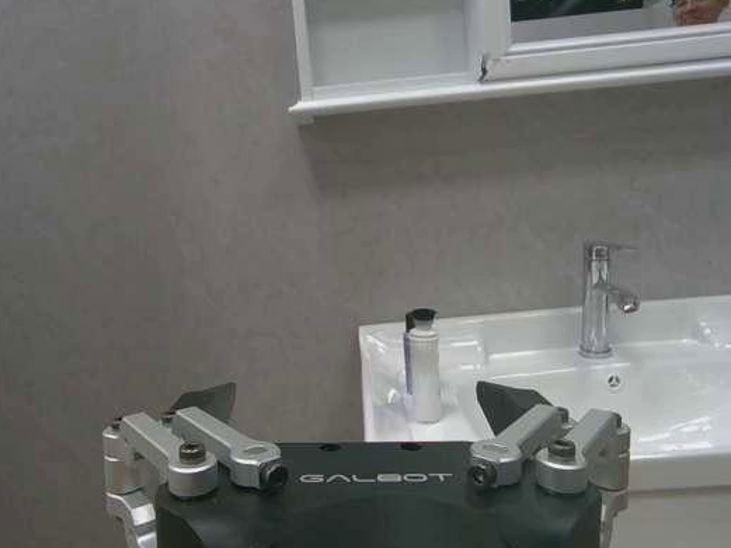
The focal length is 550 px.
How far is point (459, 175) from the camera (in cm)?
91.7
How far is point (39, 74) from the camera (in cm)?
91.1
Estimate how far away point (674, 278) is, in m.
0.928
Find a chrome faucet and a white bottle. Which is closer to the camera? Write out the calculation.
Chrome faucet: pixel (599, 292), depth ≈ 85.2 cm
White bottle: pixel (421, 337), depth ≈ 67.8 cm
Comparison: 67.8 < 85.2
Closer to the camera: white bottle
